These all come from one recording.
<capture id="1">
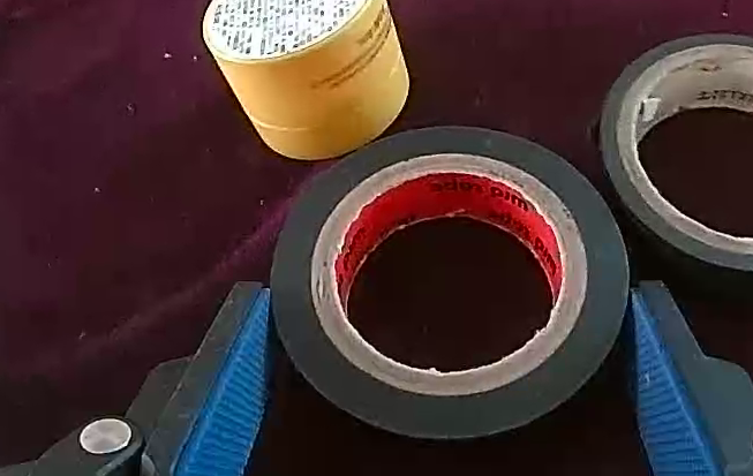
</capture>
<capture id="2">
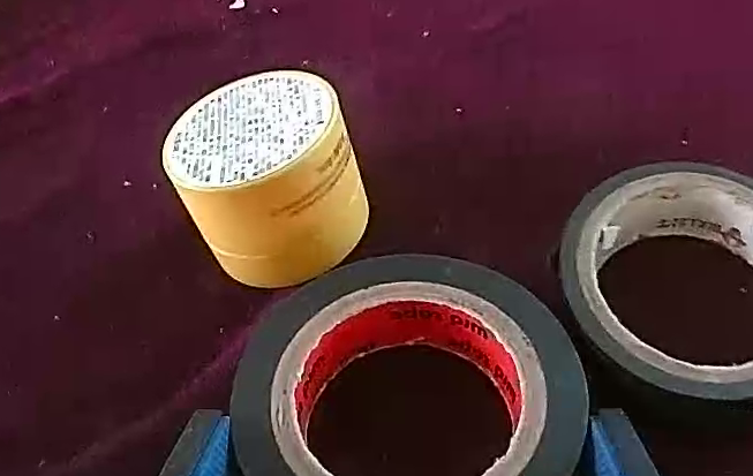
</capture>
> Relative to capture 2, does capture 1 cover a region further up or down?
down
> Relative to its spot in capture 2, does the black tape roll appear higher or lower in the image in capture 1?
higher
